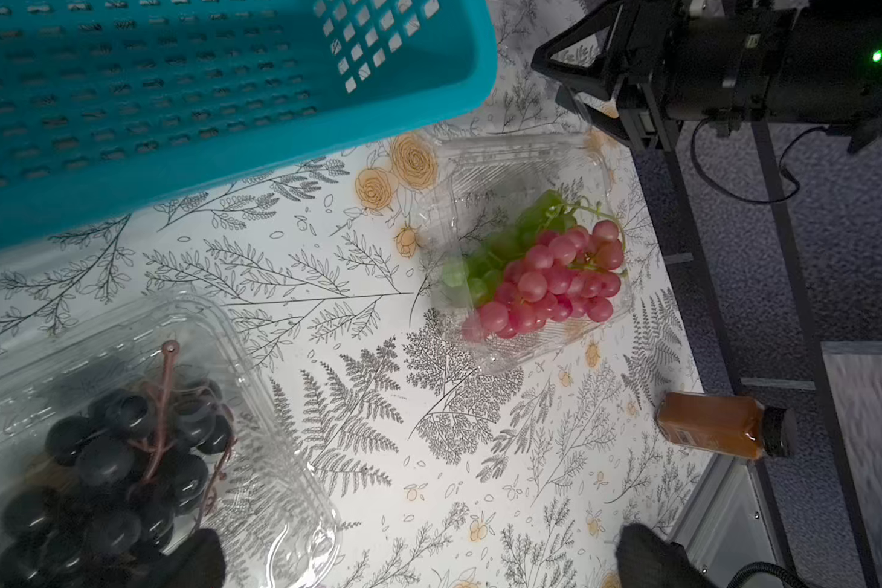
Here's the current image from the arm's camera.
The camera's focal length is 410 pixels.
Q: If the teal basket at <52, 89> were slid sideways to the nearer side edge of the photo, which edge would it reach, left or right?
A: left
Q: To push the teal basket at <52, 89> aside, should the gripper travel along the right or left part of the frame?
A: left
